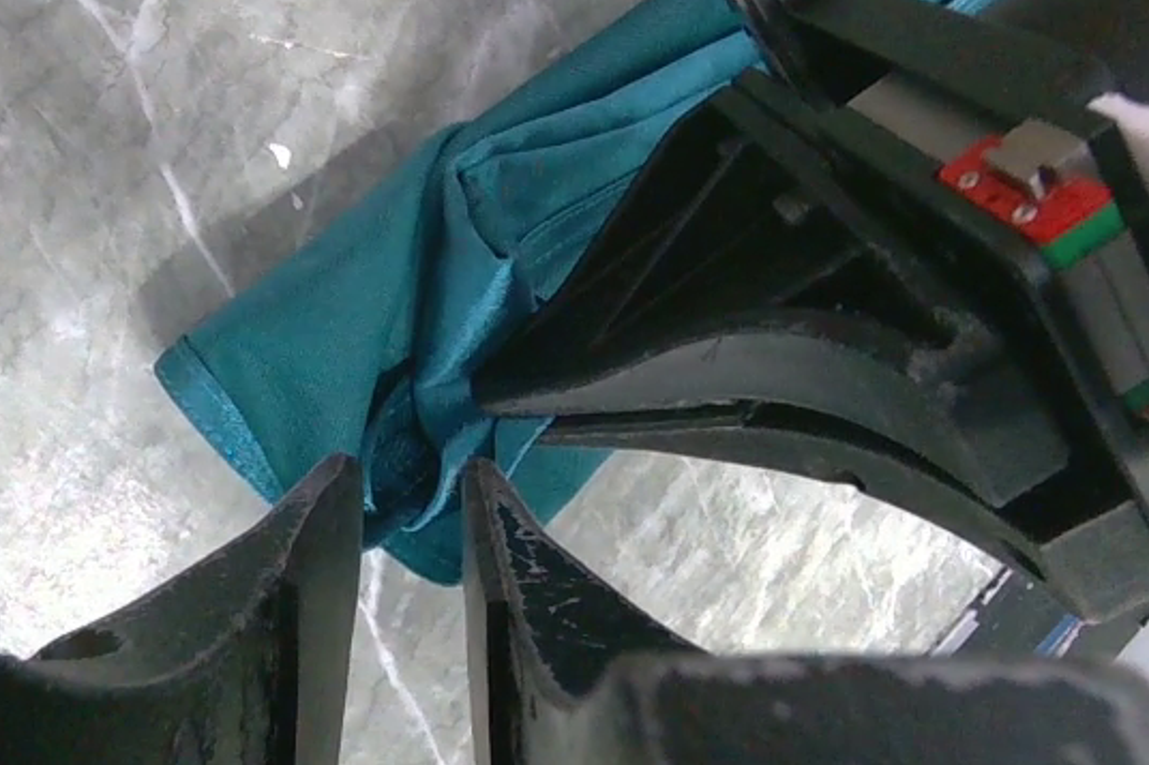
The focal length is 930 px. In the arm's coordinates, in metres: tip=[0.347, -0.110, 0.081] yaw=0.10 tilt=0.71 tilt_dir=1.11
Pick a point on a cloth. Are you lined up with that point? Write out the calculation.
Cloth: at (320, 369)
Spot straight below the gripper: (325, 388)
Offset right in the image ~ -0.001 m
Offset up in the image ~ 0.004 m
Image right, in the arm's axes = (cos(yaw), sin(yaw)) = (cos(0.10), sin(0.10)) = (0.995, 0.100)
Image up, in the arm's axes = (-sin(yaw), cos(yaw)) = (-0.100, 0.995)
Move = offset right * image right + offset up * image up = -0.001 * (0.995, 0.100) + 0.004 * (-0.100, 0.995) = (-0.001, 0.004) m
New position = tip + move = (0.347, -0.110) + (-0.001, 0.004) = (0.346, -0.106) m
Length of the move = sqrt((-0.001)**2 + 0.004**2) = 0.004 m
Lined up (within 0.02 m)? 0.004 < 0.02, so yes
